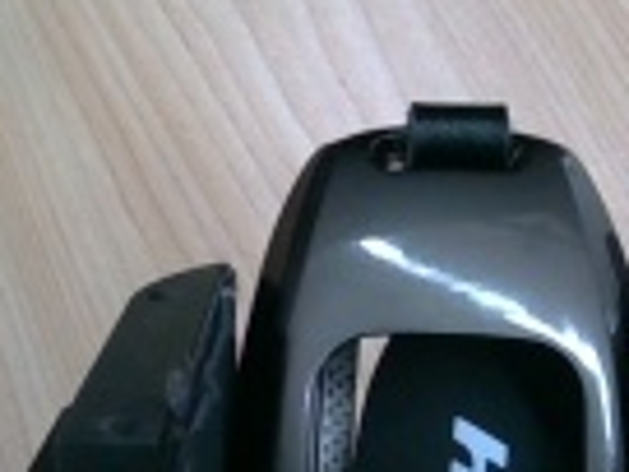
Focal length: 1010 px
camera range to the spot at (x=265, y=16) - 24.9 cm.
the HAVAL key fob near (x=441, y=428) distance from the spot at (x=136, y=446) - 2.7 cm.
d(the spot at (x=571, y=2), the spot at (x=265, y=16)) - 7.4 cm.
